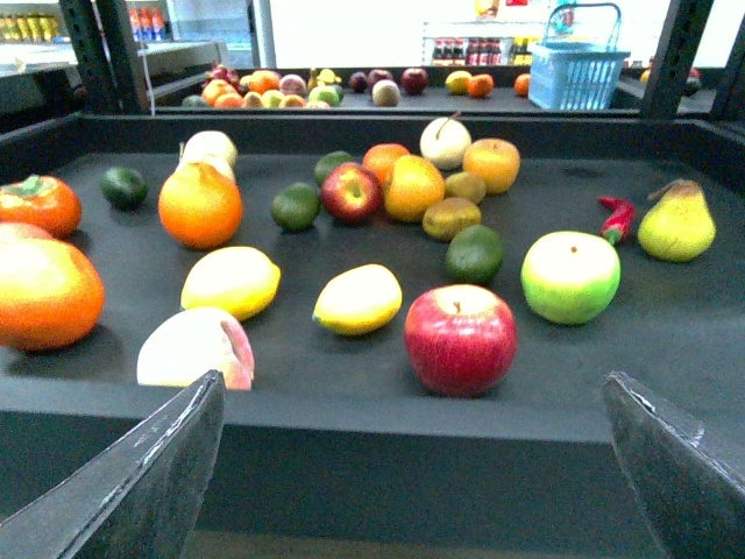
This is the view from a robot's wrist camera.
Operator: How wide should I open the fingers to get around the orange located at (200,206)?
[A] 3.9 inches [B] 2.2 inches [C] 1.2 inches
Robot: A
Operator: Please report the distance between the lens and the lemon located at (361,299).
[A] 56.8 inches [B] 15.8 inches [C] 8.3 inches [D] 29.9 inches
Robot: B
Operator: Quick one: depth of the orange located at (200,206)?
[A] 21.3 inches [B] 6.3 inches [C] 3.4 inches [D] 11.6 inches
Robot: A
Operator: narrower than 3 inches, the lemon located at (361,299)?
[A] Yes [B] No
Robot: A
